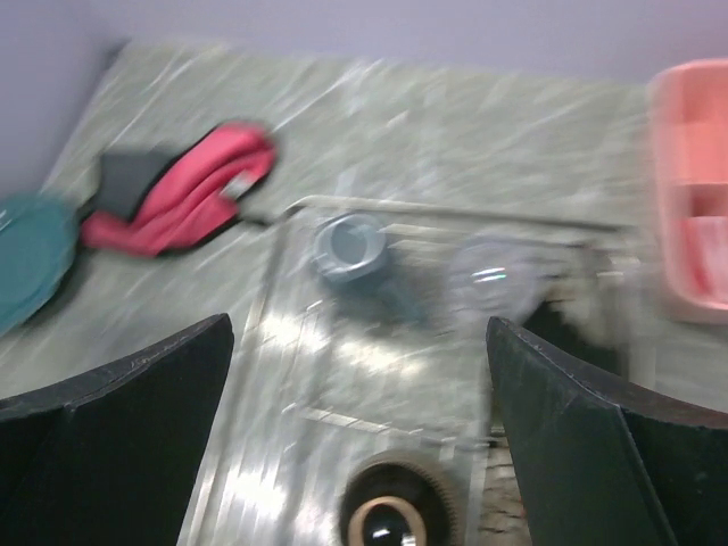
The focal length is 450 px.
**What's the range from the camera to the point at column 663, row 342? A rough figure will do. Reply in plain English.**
The point at column 663, row 342 sits about 0.42 meters away.

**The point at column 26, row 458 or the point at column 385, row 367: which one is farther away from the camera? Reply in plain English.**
The point at column 385, row 367, I'd say.

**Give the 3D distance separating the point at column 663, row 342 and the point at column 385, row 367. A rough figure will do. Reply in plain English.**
It's about 0.27 meters.

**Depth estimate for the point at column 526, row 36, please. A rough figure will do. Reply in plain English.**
0.50 meters from the camera.

